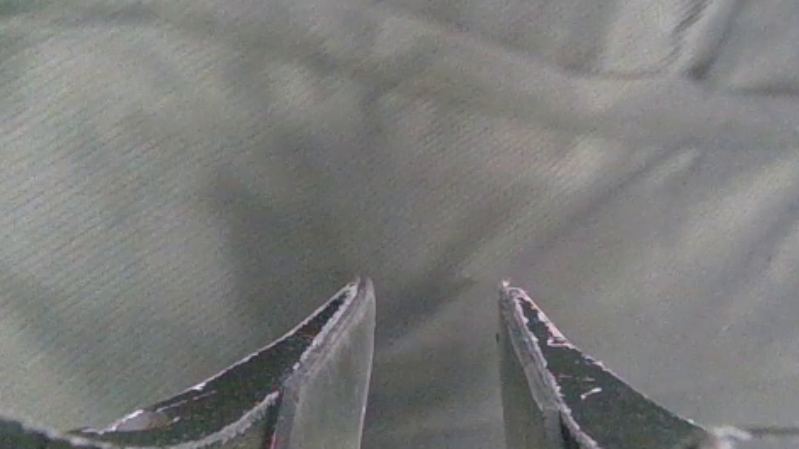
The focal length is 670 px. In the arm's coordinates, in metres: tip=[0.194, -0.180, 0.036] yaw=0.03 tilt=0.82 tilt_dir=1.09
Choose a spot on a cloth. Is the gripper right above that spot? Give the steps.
Cloth: pixel (607, 58)
Where the gripper would land: (390, 271)
Error right in the image ≈ 0.065 m
Error up in the image ≈ 0.055 m
Image right, in the arm's axes = (cos(yaw), sin(yaw)) = (cos(0.03), sin(0.03)) = (1.000, 0.030)
Image up, in the arm's axes = (-sin(yaw), cos(yaw)) = (-0.030, 1.000)
Move = error right × image right + error up × image up = 0.065 × (1.000, 0.030) + 0.055 × (-0.030, 1.000) = (0.063, 0.057) m
New position = tip + move = (0.194, -0.180) + (0.063, 0.057) = (0.257, -0.123) m
Distance to move = √(0.063² + 0.057²) = 0.085 m
Lined up (within 0.02 m)? 0.085 ≥ 0.02, so no
